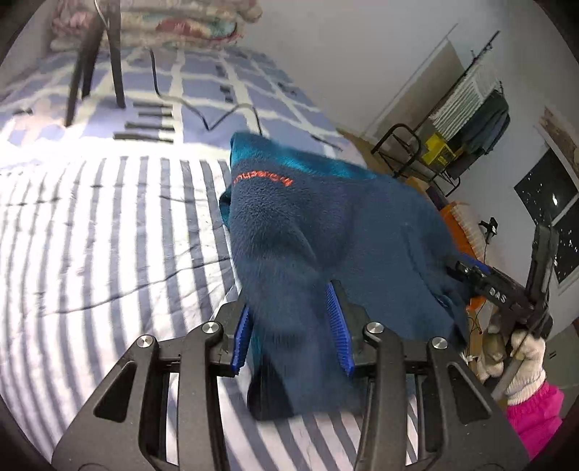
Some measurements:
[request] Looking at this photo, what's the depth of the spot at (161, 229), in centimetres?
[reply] Estimated at 15.0 centimetres.
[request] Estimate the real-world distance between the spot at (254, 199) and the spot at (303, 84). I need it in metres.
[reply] roughly 1.477 metres
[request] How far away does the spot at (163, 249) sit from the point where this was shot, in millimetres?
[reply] The camera is 142 millimetres from the spot at (163, 249).
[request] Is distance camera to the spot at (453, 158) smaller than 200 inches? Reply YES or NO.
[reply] YES
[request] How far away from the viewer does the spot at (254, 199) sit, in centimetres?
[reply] It's roughly 12.1 centimetres from the lens.
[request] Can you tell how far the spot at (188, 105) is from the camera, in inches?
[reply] Maybe 11.1 inches.
